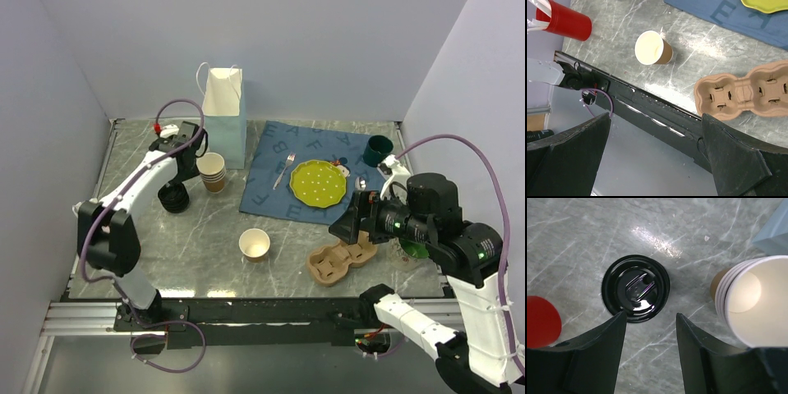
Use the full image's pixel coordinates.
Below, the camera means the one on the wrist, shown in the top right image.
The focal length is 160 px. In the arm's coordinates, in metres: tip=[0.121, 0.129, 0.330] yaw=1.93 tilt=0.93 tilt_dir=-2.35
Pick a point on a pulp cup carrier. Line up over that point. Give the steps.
Pulp cup carrier: pixel (743, 92)
Going straight down, the gripper lands at: (716, 98)
Offset right in the image ≈ 0.061 m
Offset up in the image ≈ 0.019 m
Image right, in the arm's axes = (cos(yaw), sin(yaw)) = (cos(1.93), sin(1.93)) = (-0.352, 0.936)
Image up, in the arm's axes = (-sin(yaw), cos(yaw)) = (-0.936, -0.352)
Move = offset right × image right + offset up × image up = 0.061 × (-0.352, 0.936) + 0.019 × (-0.936, -0.352) = (-0.039, 0.050) m
Target = tip + move = (0.121, 0.129) + (-0.039, 0.050) = (0.082, 0.179) m
Distance to move = √((-0.039)² + 0.050²) = 0.063 m
Already lined up (within 0.02 m)? 0.063 ≥ 0.02, so no
